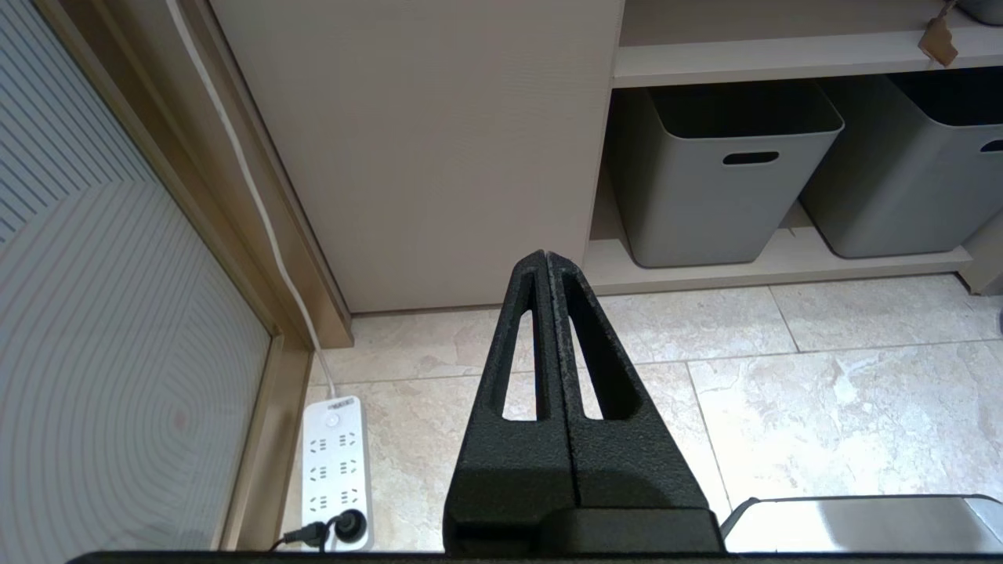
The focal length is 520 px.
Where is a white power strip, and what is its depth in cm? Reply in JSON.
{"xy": [335, 457], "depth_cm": 76.2}
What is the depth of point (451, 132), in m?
0.63
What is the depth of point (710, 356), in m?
0.88
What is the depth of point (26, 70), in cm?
39.1
